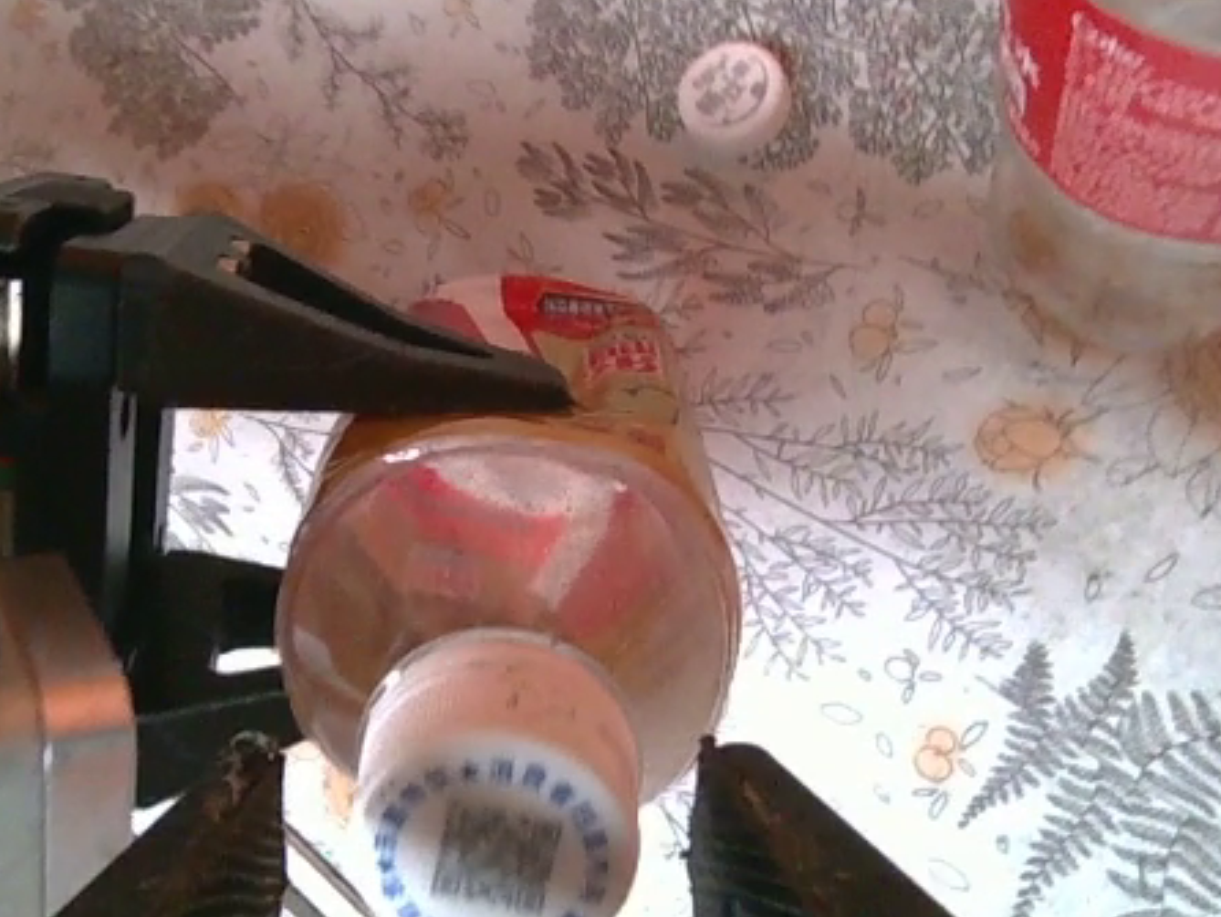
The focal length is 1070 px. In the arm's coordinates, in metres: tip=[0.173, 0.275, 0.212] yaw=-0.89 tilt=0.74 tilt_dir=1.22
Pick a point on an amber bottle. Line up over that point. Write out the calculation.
Amber bottle: at (505, 573)
Spot straight below the gripper: (522, 788)
Offset right in the image ≈ -0.014 m
Offset up in the image ≈ 0.022 m
Image right, in the arm's axes = (cos(yaw), sin(yaw)) = (cos(-0.89), sin(-0.89)) = (0.629, -0.777)
Image up, in the arm's axes = (-sin(yaw), cos(yaw)) = (0.777, 0.629)
Move = offset right × image right + offset up × image up = -0.014 × (0.629, -0.777) + 0.022 × (0.777, 0.629) = (0.008, 0.025) m
Goal = tip + move = (0.173, 0.275) + (0.008, 0.025) = (0.181, 0.300) m
Distance to move = √(0.008² + 0.025²) = 0.026 m
Already lined up (within 0.02 m)? 0.026 ≥ 0.02, so no
